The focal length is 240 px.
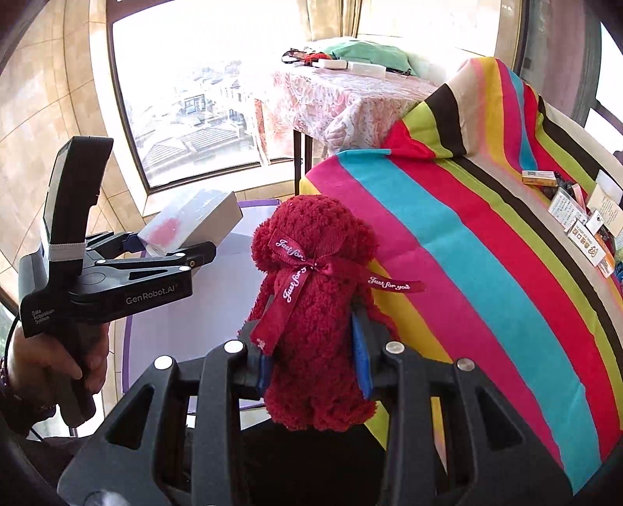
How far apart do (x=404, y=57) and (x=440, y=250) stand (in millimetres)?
684

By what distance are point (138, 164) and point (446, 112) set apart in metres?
1.405

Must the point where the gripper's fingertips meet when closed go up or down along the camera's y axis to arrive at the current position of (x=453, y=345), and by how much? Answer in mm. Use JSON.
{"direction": "down", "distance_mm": 24}

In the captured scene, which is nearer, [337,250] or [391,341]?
[391,341]

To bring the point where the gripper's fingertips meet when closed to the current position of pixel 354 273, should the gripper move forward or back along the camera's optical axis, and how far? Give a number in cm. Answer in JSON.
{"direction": "back", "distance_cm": 2.3}

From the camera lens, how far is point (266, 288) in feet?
0.373

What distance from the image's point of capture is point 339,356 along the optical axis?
0.296ft

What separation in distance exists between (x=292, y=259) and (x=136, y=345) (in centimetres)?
27.9

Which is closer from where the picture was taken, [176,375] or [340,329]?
[176,375]

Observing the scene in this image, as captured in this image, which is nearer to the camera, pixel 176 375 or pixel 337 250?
pixel 176 375

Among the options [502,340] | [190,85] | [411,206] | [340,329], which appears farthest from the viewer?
[190,85]

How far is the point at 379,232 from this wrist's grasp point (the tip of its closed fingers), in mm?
80

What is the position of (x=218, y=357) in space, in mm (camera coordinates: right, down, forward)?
(-33, 39, 69)

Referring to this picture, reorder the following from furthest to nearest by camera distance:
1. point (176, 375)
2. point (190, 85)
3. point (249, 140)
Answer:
point (249, 140)
point (190, 85)
point (176, 375)

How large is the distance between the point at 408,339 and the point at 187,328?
29.6 centimetres

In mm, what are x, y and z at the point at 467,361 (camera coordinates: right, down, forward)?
(53, 41, 64)

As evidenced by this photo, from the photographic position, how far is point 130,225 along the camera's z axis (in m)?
1.029

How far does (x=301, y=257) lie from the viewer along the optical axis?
105 millimetres

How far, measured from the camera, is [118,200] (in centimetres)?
90.7

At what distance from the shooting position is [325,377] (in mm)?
87

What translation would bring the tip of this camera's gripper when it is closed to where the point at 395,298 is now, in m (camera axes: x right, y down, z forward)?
(0.048, -0.002, 0.011)

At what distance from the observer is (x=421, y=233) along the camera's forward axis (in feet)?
0.584

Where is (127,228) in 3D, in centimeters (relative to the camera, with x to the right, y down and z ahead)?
(-103.8, -8.2, 103.1)

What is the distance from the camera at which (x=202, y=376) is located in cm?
6.0

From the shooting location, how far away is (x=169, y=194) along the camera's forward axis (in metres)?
1.144

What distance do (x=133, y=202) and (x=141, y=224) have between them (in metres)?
0.147

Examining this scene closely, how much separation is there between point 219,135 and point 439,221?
1.300m
